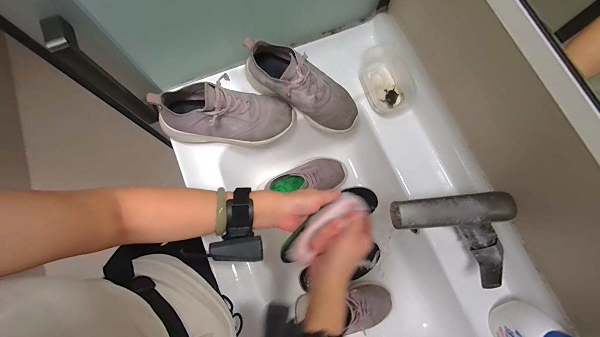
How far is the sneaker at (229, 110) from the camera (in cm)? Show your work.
Edges: (147, 101), (293, 109)
Physical size parallel to the image plane: about 25.0 cm
Size in pixels = sqrt((293 - 147)^2 + (109 - 101)^2) = 146 px
Focal length: about 260 px
Depth = focal length * physical size / size in pixels = 260 * 25.0 / 146 = 44.5 cm
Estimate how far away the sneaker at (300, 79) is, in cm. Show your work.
Edges: (242, 44), (358, 115)
Physical size parallel to the image plane: about 24.3 cm
Size in pixels = sqrt((358 - 242)^2 + (115 - 44)^2) = 136 px
Depth = focal length * physical size / size in pixels = 260 * 24.3 / 136 = 46.5 cm
